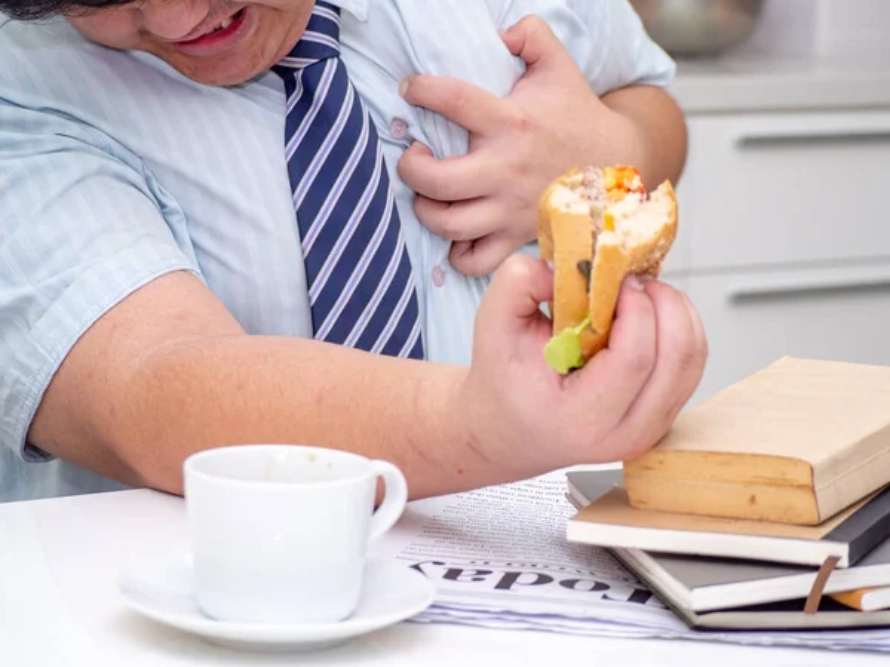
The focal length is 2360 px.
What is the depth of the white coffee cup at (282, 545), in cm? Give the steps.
Endpoints: (185, 499), (407, 499)
True span ~ 10.4 cm
Span in pixels = 407 - 185 = 222 px
Depth = focal length * true span / span in pixels = 2360 * 10.4 / 222 = 110.6 cm
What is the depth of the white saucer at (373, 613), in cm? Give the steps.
Endpoints: (122, 599), (434, 597)
True span ~ 14.9 cm
Span in pixels = sqrt((434 - 122)**2 + (599 - 597)**2) = 312 px
Depth = focal length * true span / span in pixels = 2360 * 14.9 / 312 = 112.7 cm
